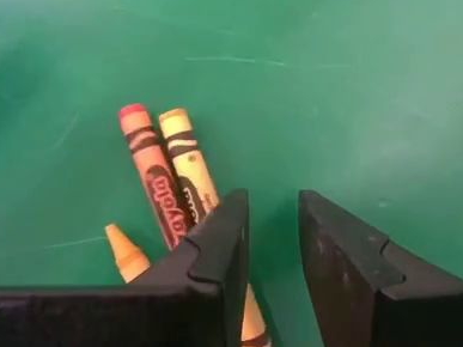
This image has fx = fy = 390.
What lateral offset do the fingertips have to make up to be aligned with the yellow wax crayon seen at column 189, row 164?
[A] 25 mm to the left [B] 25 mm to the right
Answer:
A
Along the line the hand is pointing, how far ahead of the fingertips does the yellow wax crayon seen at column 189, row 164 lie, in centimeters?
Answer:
0.8 cm
